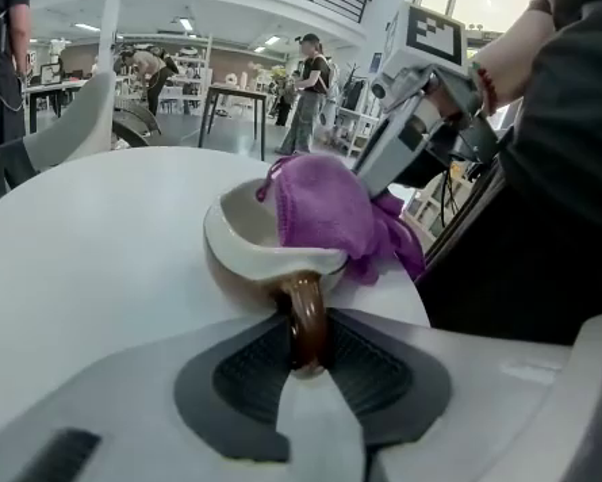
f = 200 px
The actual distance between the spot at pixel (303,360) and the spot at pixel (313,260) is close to five centimetres.
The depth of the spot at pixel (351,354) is eight centimetres.
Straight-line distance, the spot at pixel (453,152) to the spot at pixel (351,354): eighteen centimetres.
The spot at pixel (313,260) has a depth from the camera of eleven centimetres.
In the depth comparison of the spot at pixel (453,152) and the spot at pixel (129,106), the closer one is the spot at pixel (453,152).
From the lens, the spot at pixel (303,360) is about ten centimetres away.
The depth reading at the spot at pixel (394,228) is nineteen centimetres.
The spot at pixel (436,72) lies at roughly ten centimetres from the camera.
